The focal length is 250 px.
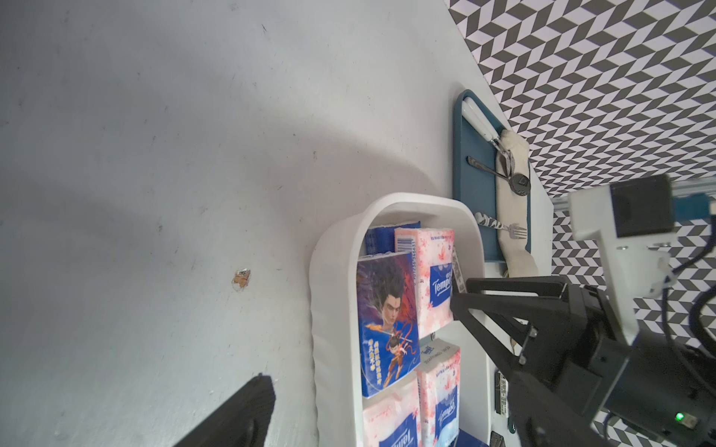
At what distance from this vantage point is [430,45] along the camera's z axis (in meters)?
0.305

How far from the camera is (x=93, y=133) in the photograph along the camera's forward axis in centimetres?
10.7

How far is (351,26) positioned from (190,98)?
0.492 feet

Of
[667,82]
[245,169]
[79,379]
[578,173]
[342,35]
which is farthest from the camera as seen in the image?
[578,173]

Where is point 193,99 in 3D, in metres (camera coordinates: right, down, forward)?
(-0.095, -0.066, 0.133)

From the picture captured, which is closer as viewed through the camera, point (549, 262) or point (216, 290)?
point (216, 290)

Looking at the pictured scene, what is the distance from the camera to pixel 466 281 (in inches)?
9.36

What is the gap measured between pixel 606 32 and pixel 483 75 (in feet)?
0.517

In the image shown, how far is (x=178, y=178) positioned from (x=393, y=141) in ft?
0.595

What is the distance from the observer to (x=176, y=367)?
125 millimetres

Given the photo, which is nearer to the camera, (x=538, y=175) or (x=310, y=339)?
(x=310, y=339)

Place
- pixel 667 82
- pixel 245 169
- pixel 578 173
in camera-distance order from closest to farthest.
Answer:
1. pixel 245 169
2. pixel 667 82
3. pixel 578 173

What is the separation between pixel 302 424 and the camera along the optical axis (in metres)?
0.172

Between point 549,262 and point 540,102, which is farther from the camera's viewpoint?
point 549,262

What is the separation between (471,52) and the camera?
1.305 feet

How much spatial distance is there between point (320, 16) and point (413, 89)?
0.120 m

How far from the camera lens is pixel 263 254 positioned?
0.514ft

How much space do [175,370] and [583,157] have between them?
2.569ft

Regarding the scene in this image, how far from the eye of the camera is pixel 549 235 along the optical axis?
0.690 meters

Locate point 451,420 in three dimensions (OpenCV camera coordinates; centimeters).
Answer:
(6.4, 14.2, 20.3)

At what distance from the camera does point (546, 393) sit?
8.1 cm

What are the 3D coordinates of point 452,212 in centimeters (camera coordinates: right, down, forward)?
(7.0, -1.7, 21.9)
